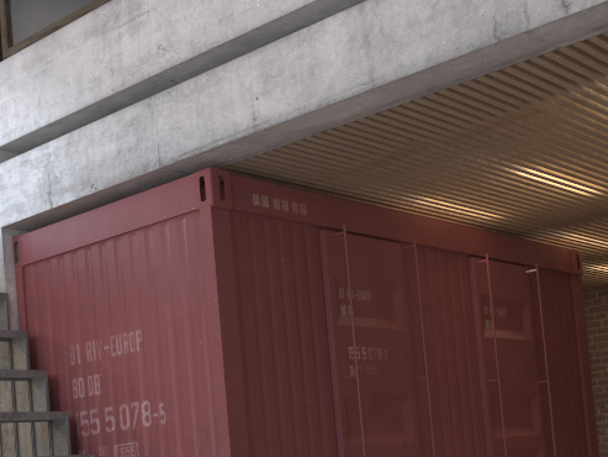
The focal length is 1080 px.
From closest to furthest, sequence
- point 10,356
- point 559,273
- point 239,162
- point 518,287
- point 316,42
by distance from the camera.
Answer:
point 316,42
point 239,162
point 10,356
point 518,287
point 559,273

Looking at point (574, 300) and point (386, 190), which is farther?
point (574, 300)

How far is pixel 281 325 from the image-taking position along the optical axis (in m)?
6.68

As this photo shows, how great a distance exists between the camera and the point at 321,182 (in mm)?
7263

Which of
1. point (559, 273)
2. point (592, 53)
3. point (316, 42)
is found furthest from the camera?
point (559, 273)

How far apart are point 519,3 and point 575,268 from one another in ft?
17.3

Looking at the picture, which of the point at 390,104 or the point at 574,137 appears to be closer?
the point at 390,104

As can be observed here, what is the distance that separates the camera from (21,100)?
7.44 metres

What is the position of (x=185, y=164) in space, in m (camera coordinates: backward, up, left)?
(-6.50, 0.37, 0.70)

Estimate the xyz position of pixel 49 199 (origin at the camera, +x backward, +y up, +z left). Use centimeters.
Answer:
(-714, 20, 167)

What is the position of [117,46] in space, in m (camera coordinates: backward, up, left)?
(-6.86, 1.11, 1.15)

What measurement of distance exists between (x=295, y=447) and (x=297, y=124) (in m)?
1.95

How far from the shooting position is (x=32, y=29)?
7600mm

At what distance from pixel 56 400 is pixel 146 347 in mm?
949

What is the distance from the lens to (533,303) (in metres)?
9.36

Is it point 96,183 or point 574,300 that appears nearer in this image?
point 96,183

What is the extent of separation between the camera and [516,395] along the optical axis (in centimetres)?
876

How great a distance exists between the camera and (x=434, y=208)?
8249mm

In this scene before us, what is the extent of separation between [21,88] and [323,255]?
2351 millimetres

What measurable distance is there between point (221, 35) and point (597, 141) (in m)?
2.41

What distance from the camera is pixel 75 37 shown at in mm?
7134

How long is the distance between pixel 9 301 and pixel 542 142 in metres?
3.62

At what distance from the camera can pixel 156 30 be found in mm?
6654
